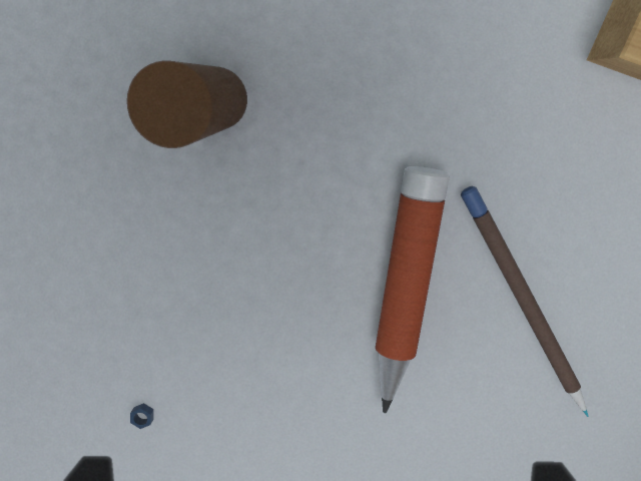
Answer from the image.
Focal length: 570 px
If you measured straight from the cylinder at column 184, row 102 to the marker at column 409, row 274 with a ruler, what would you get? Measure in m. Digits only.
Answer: 0.113
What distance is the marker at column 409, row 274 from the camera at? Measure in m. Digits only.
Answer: 0.230
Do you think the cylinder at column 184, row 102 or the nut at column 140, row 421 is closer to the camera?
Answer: cylinder
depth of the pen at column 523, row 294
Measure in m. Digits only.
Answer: 0.243
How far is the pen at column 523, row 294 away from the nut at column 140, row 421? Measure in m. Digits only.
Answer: 0.186
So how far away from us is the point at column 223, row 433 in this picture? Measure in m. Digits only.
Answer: 0.274
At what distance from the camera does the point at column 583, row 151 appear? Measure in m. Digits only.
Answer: 0.233
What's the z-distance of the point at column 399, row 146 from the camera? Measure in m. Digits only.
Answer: 0.235
